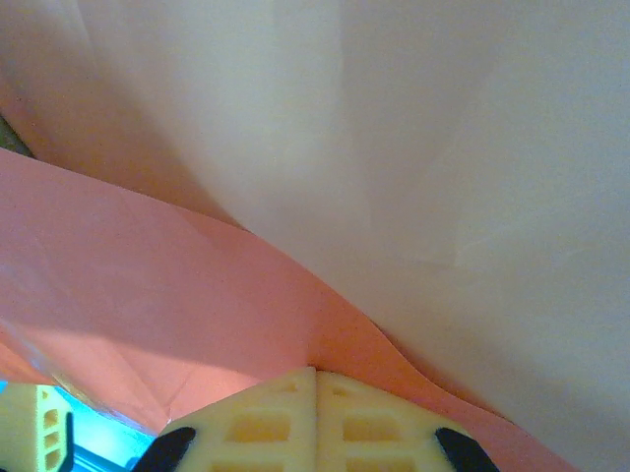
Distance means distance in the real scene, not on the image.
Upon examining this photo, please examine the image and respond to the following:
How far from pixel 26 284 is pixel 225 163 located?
8.3 centimetres

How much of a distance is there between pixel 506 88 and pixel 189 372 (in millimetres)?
99

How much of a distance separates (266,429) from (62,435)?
22.8 centimetres

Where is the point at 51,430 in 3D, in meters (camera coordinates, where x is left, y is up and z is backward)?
(0.153, -0.111, -0.223)

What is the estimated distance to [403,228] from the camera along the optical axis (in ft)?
0.191

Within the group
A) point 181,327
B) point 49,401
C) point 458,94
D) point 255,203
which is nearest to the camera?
point 458,94

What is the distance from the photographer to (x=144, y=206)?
0.081 metres

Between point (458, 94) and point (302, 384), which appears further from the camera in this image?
point (302, 384)

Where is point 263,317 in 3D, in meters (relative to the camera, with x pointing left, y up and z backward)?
(0.011, -0.016, -0.082)

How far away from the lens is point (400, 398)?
7.4cm

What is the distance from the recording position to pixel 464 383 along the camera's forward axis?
0.071 metres

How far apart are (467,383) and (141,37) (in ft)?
0.272

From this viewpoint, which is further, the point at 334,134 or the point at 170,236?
the point at 170,236

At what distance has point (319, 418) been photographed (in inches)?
2.66

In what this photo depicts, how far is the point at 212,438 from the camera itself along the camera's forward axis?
0.062 meters

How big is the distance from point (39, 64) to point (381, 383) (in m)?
0.096

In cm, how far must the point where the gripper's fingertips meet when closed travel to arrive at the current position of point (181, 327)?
3.7

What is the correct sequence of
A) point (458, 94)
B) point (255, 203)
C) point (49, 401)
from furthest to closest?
1. point (49, 401)
2. point (255, 203)
3. point (458, 94)

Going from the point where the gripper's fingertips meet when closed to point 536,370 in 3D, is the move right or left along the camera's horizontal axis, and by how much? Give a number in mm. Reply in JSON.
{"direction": "right", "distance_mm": 35}

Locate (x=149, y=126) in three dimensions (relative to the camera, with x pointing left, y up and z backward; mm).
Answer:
(32, 22, -74)

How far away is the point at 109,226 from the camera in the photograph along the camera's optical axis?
0.088 metres

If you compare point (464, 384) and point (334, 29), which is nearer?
point (334, 29)

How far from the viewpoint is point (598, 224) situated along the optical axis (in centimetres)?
4.5

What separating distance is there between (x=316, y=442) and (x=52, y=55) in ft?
0.284

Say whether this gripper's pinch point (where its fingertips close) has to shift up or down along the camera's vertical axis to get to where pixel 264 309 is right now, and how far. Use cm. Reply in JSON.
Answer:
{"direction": "up", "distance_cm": 2.2}

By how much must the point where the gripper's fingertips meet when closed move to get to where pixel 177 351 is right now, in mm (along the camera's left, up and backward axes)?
(37, 6, -9)

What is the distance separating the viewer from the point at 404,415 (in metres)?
0.069
